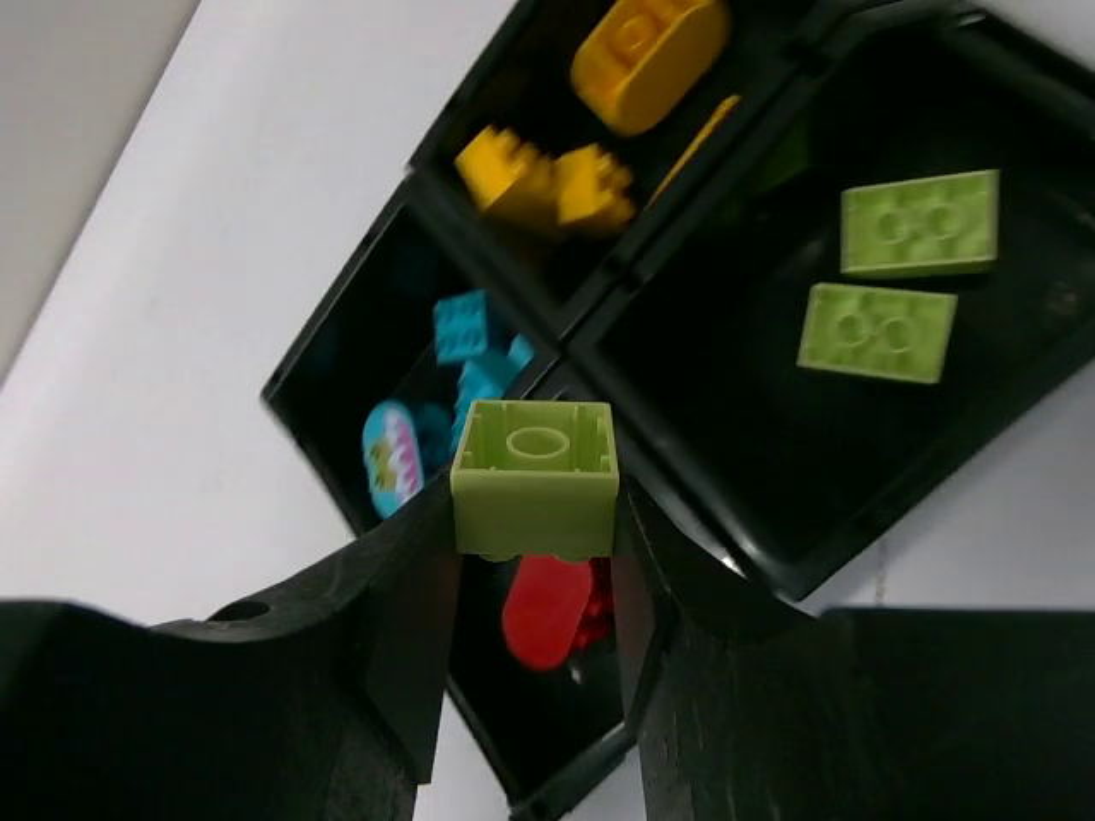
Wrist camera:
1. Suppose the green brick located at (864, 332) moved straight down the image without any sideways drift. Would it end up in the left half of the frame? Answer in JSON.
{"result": "no"}
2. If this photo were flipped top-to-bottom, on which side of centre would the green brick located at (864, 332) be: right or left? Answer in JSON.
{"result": "right"}
